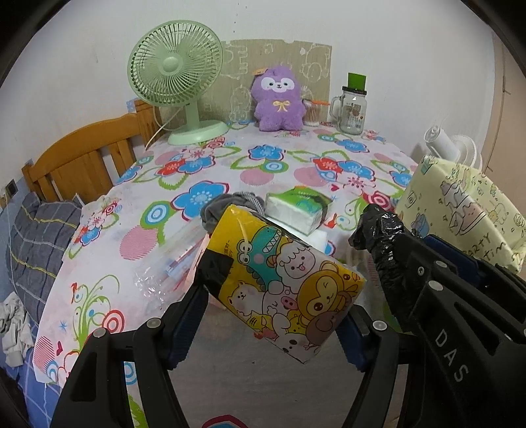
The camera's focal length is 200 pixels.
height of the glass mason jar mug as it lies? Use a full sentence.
As it sits, the glass mason jar mug is 12.3 centimetres tall.
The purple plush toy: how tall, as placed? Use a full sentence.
In this pose, the height of the purple plush toy is 16.1 centimetres.
